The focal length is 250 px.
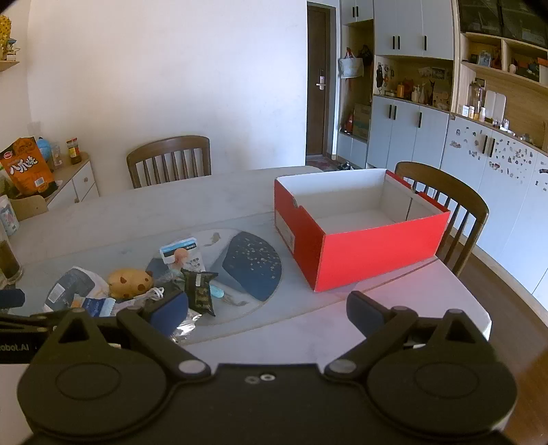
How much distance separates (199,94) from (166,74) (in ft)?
0.709

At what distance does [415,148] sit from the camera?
76.67 inches

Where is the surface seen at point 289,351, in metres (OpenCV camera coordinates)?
(0.028, 0.148, 0.299)

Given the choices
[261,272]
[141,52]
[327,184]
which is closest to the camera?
[261,272]

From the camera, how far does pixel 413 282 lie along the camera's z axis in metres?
0.391

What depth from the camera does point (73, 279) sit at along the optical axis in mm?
323

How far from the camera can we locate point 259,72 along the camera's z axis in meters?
1.205

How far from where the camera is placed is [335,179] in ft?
1.715

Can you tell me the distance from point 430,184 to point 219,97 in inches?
43.80

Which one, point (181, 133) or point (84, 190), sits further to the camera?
point (181, 133)

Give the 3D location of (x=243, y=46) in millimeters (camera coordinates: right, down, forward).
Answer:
(-130, -1008, 1097)

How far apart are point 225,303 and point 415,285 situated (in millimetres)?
319

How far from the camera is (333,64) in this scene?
2.602 m

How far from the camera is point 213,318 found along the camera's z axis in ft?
1.130

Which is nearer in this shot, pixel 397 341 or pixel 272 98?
pixel 397 341

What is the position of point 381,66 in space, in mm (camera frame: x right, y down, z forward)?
(1205, -1787, 2083)

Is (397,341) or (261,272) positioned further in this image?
(261,272)

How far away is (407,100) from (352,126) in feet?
2.674

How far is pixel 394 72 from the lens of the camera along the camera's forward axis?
2.133 metres

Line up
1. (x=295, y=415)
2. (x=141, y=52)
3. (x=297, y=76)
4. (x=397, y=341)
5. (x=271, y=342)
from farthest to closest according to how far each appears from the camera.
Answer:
(x=297, y=76)
(x=141, y=52)
(x=271, y=342)
(x=397, y=341)
(x=295, y=415)

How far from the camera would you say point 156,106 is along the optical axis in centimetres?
112.9

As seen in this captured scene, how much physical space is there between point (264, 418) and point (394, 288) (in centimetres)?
40.5

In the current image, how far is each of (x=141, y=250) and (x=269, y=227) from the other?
273 mm
